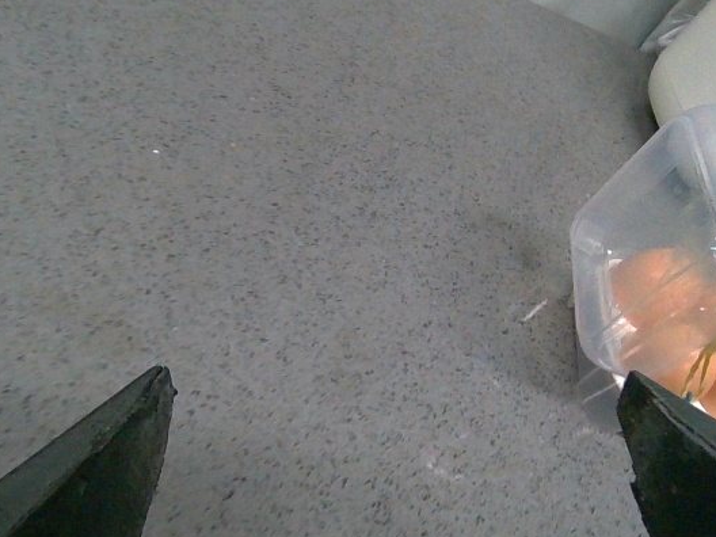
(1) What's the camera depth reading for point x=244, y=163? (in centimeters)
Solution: 29.6 centimetres
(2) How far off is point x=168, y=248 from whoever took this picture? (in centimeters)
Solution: 24.8 centimetres
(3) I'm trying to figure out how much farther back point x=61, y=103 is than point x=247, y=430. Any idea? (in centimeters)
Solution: 7.0 centimetres
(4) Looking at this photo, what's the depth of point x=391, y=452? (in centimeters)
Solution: 22.5 centimetres
